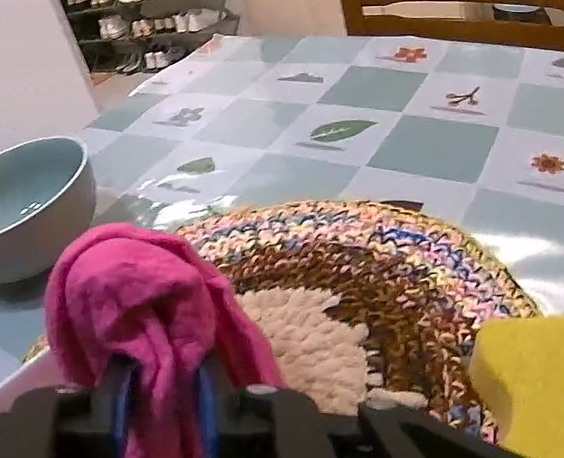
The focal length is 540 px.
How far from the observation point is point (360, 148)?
1.625 feet

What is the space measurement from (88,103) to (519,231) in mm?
1715

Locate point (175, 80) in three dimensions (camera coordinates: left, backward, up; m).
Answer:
(0.140, -0.729, 0.203)

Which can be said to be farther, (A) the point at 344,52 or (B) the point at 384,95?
(A) the point at 344,52

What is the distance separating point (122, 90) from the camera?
9.270 ft

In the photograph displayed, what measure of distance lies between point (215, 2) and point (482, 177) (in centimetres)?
258.0

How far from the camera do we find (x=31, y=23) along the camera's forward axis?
1.552 meters

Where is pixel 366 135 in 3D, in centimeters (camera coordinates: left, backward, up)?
(-8.0, -51.0, 8.6)

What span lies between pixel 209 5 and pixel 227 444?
2899 millimetres

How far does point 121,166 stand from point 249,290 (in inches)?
10.29

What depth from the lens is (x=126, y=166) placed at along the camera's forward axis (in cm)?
55.5

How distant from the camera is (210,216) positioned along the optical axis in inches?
17.55

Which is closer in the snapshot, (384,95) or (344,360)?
(344,360)

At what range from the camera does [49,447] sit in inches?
2.64

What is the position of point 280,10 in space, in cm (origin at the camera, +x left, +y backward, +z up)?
(-2.5, -262.7, 108.0)

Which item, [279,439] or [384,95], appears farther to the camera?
[384,95]

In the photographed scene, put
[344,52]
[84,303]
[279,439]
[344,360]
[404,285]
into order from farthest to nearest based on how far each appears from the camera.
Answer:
[344,52] > [404,285] > [344,360] > [84,303] > [279,439]

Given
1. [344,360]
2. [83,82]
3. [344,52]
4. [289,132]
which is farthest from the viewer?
[83,82]

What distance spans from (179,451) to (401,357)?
0.196m

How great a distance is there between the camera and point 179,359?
0.433 feet

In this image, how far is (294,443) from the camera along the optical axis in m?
0.075

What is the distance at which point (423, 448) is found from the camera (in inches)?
3.04

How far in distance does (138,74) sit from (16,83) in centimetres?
150.5
